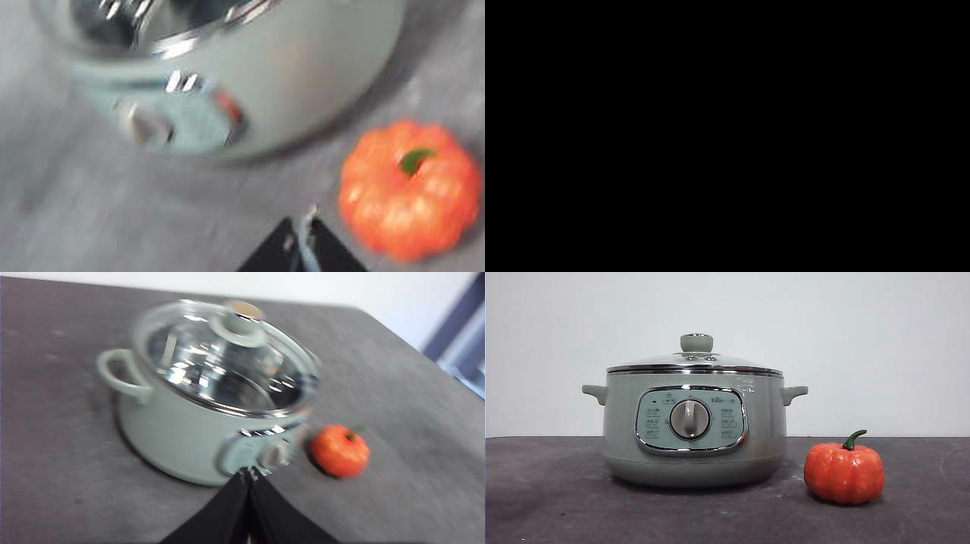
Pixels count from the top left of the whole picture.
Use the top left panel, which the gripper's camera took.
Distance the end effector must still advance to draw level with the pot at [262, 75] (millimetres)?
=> 254
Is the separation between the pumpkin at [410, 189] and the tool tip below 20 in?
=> Yes
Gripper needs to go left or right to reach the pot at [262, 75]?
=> left
